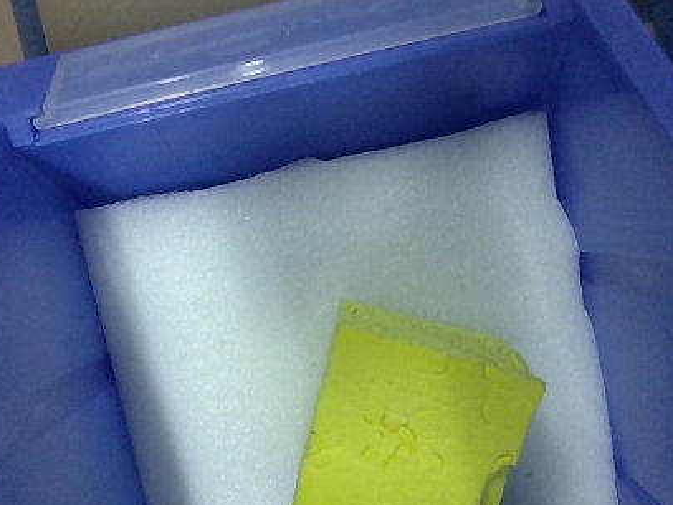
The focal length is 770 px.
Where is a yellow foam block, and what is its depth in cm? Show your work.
Location: (417, 434)
Opposite edges: (314, 410), (517, 458)
Apparent size = √((517 - 314)² + (458 - 410)²) = 209 px
Real size ≈ 6.0 cm
Distance = focal length · real size / apparent size = 770 · 6.0 / 209 = 22.1 cm
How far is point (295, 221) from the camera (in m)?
0.28
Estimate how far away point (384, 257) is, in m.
0.28
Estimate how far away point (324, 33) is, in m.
0.24
